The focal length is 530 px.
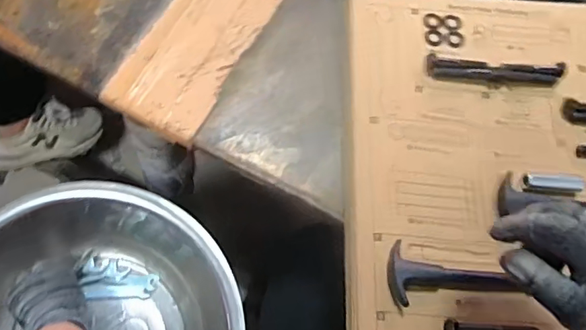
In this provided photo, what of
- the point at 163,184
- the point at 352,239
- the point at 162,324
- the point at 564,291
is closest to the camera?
the point at 564,291

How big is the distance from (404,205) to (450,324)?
110 millimetres

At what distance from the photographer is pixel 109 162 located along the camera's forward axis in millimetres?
1224

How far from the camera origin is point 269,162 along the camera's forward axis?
0.52m

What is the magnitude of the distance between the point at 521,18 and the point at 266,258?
0.39m

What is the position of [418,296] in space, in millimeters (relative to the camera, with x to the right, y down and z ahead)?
(103, 112, 454)

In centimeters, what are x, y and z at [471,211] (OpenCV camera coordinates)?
(15.8, 4.4, 49.9)

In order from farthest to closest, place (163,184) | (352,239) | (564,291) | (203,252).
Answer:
(163,184)
(203,252)
(352,239)
(564,291)

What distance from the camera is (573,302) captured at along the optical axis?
1.144ft

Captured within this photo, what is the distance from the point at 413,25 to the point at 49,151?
83.5cm

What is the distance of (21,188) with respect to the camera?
1314mm

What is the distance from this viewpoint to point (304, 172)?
1.709 feet

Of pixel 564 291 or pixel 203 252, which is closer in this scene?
pixel 564 291

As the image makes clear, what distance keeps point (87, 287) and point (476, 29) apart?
1.783 feet

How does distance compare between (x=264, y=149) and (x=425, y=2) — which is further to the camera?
(x=425, y=2)

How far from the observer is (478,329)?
0.45m

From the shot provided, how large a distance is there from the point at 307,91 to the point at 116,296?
1.178ft

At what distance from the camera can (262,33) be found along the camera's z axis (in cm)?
58.3

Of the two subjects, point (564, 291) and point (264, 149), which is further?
point (264, 149)

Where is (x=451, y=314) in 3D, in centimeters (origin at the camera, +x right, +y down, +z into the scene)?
(13.0, 12.6, 45.2)

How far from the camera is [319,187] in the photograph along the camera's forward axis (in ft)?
1.70

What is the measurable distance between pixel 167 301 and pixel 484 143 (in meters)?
0.41

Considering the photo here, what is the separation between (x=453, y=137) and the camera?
0.53 m
